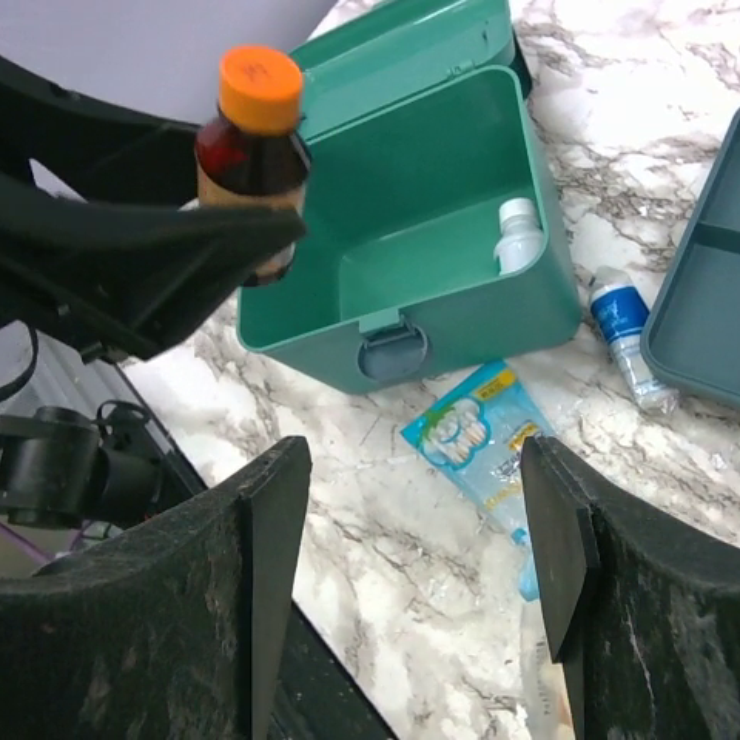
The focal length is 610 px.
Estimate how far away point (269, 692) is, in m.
0.11
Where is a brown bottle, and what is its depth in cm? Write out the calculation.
Pixel: (253, 161)
Edge pixels: (252, 47), (252, 204)
Size in the image = 204 - 47 = 157 px
Actual size ~ 5.6 cm
Distance from the camera = focal length * actual size / size in the image = 610 * 5.6 / 157 = 21.8 cm
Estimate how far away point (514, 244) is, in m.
0.43
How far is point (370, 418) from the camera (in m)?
0.49
